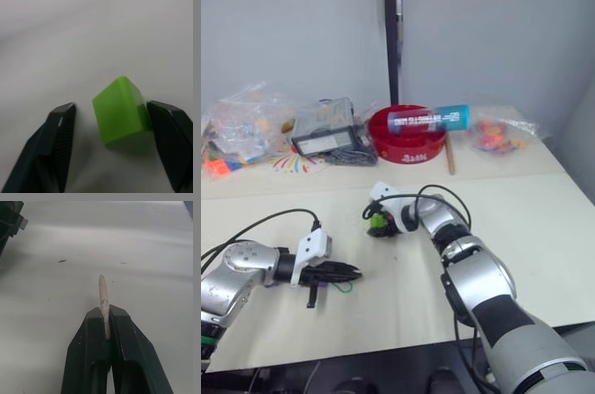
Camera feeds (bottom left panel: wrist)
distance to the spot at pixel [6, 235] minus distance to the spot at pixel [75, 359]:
60 millimetres
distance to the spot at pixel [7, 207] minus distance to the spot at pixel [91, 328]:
43 millimetres
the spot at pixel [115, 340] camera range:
67 millimetres
